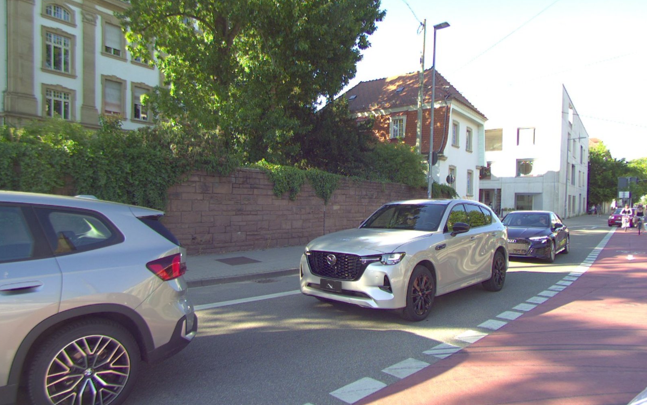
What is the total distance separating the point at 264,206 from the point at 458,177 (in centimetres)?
1999

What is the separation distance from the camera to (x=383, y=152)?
20.5m

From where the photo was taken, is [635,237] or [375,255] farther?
[635,237]

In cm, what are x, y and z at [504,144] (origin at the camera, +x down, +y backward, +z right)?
(-616, -4524, 2011)

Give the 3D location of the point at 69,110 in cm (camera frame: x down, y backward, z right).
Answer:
(-614, -2753, -1764)

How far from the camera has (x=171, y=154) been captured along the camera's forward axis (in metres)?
10.3

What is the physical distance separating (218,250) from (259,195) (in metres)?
2.09

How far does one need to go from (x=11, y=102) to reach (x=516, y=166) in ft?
148

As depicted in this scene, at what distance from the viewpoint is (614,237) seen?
18.6 meters

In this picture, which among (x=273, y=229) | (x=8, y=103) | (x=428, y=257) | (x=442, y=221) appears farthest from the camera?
(x=8, y=103)

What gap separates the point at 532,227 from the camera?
37.6 feet

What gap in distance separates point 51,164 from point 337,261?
6.93m

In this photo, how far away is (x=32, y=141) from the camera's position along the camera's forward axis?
28.0 feet

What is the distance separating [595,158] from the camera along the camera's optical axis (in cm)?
6823

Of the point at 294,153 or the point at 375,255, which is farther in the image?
the point at 294,153

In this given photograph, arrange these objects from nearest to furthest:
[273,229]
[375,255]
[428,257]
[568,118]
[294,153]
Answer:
[375,255] → [428,257] → [273,229] → [294,153] → [568,118]

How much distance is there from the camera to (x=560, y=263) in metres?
10.6

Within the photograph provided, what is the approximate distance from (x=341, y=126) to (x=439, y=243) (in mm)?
13499

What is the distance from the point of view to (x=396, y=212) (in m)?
7.76

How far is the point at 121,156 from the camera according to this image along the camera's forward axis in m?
9.29

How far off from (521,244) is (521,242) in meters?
0.07

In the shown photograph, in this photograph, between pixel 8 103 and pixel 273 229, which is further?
pixel 8 103

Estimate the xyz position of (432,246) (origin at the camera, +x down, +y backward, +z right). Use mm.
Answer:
(596, -5660, 1531)
